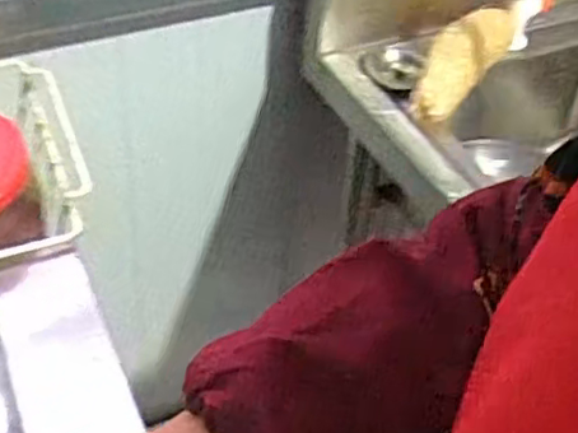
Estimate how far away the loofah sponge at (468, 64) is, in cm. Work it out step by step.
Endpoints: (506, 8), (412, 113)
Actual span ≈ 16.8 cm
Span in pixels = √((506 − 412)² + (113 − 8)²) = 141 px
Focal length ≈ 830 px
Depth = focal length × actual span / span in pixels = 830 × 16.8 / 141 = 98.9 cm
